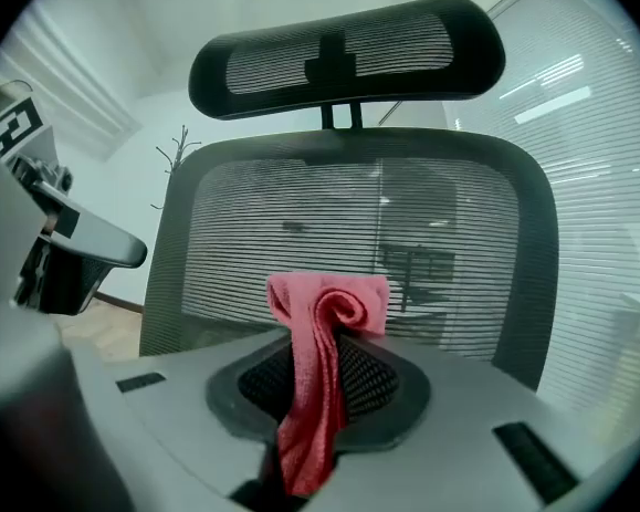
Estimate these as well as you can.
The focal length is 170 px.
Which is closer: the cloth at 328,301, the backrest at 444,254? the cloth
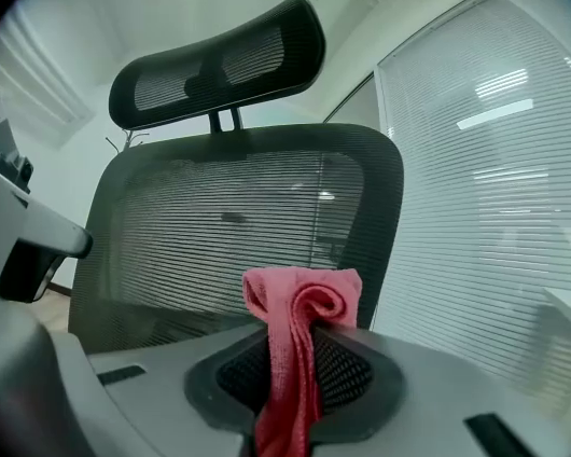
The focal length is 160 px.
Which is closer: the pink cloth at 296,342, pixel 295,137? the pink cloth at 296,342
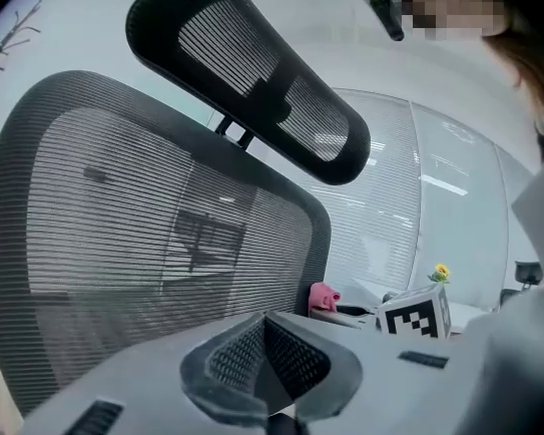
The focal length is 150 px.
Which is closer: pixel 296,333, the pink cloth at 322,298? pixel 296,333
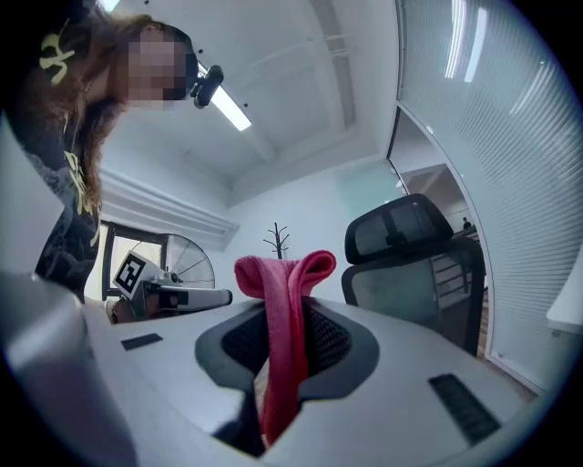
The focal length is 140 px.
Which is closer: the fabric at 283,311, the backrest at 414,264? the fabric
